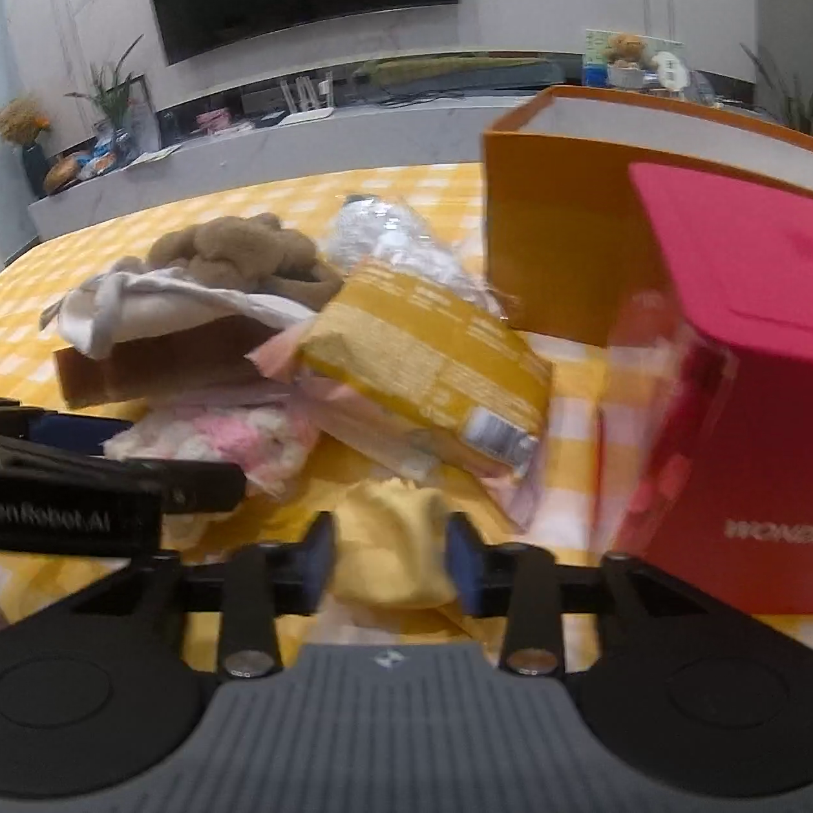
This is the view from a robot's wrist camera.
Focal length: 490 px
direction to move the yellow snack packet to reach the red box seen at (771, 417), left or right: right
the red box seen at (771, 417) is the destination; in depth from the camera, the yellow snack packet goes closer
